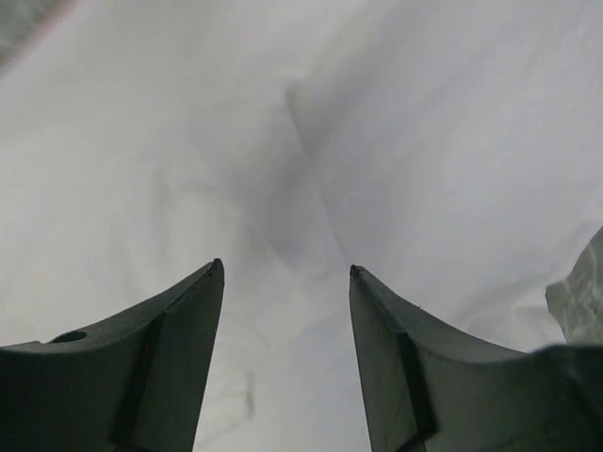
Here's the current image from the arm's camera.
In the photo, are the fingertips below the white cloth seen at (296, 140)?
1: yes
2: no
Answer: 1
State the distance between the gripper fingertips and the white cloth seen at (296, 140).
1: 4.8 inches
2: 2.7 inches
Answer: 1
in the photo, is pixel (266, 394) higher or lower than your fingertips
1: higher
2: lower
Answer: 2
